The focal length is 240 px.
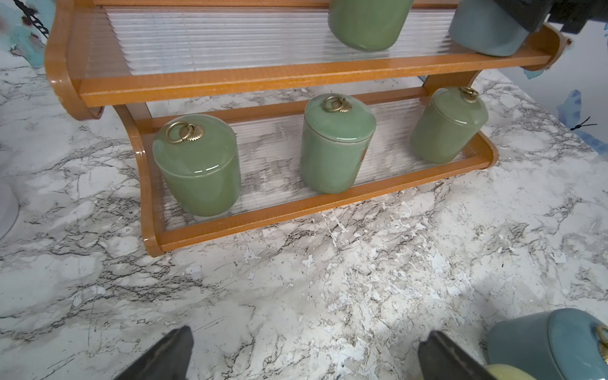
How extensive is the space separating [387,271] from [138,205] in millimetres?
307

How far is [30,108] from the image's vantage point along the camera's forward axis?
1.134 ft

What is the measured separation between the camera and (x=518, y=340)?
0.222 metres

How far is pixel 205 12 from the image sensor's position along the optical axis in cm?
24.4

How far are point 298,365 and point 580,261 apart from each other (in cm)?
40.8

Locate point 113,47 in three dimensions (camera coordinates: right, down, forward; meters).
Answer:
(-0.148, -0.103, 0.194)

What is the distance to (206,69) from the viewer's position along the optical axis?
0.622ft

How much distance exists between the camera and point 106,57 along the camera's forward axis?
0.607 feet

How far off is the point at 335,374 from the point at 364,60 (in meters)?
0.277

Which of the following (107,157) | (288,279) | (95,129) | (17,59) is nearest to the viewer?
(288,279)

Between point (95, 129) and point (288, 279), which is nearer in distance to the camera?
point (288, 279)

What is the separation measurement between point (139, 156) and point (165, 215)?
66mm

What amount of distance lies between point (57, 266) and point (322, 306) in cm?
27.4

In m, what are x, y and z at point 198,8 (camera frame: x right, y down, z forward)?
(-0.103, -0.166, 0.246)

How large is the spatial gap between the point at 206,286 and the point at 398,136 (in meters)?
0.351

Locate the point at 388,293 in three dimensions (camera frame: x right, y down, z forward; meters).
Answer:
(0.097, 0.112, 0.275)

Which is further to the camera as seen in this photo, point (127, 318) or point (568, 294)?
point (568, 294)

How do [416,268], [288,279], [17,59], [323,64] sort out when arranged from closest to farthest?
[323,64] → [288,279] → [416,268] → [17,59]

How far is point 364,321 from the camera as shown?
0.256 metres

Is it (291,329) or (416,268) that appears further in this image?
(416,268)

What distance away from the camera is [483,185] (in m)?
0.387

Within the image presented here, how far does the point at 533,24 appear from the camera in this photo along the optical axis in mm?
223

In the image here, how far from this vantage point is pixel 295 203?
29.9 centimetres
